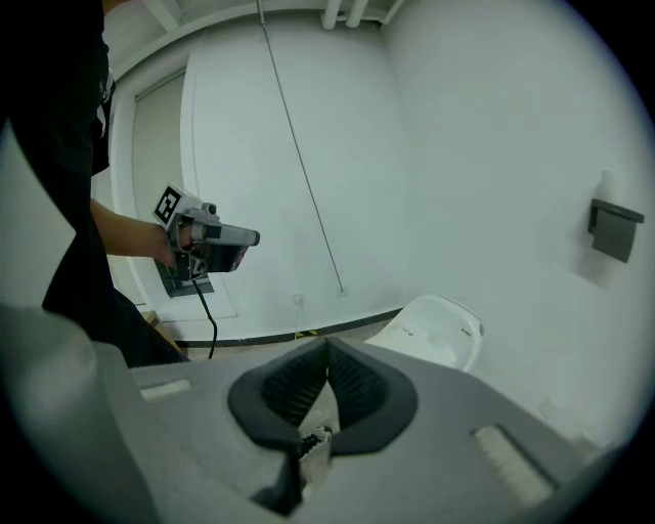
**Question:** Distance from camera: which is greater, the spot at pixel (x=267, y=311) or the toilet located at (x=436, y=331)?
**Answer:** The spot at pixel (x=267, y=311)

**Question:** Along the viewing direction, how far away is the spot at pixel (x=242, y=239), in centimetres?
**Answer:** Around 22.4 cm

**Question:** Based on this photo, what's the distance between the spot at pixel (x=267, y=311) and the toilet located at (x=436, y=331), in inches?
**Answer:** Around 44.9 in

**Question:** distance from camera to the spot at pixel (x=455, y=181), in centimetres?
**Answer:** Around 66.4 cm

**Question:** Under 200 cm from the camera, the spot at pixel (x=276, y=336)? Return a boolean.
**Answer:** True

